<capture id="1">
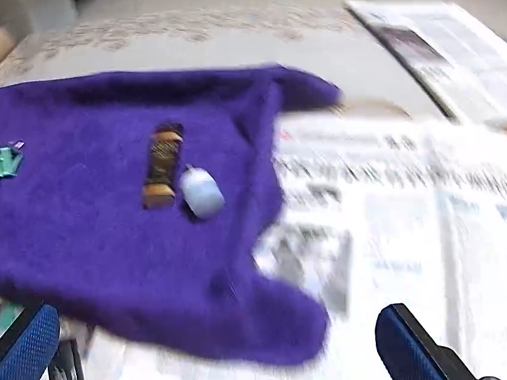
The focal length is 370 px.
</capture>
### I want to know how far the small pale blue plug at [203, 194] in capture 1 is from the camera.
Approx. 24.4 centimeters.

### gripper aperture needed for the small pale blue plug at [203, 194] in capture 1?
Approx. 2.4 centimeters.

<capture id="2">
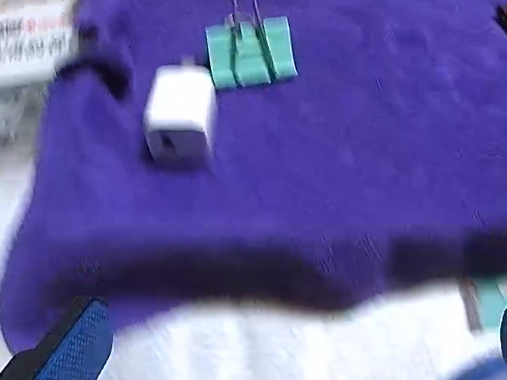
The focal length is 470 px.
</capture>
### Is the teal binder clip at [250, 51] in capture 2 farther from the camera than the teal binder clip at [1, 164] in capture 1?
No.

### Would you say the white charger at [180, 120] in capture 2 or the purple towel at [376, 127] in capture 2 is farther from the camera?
The purple towel.

